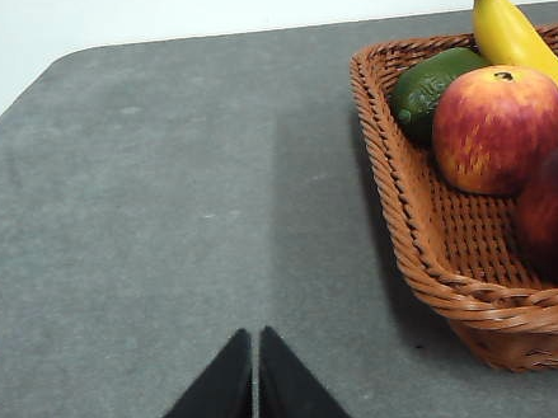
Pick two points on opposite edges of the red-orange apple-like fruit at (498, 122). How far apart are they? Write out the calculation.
Real size ≈ 7.3 cm
Endpoints: (498, 65), (498, 195)
Size in pixels = 195 - 65 = 130 px
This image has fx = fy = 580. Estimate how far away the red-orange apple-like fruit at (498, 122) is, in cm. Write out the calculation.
Distance = focal length × real size / size in pixels = 580 × 7.3 / 130 = 32.6 cm
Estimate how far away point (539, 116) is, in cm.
30.4
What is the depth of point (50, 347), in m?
0.292
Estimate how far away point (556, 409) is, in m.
0.233
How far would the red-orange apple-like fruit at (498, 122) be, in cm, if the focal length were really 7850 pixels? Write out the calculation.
Distance = focal length × real size / size in pixels = 7850 × 7.3 / 130 = 440.8 cm
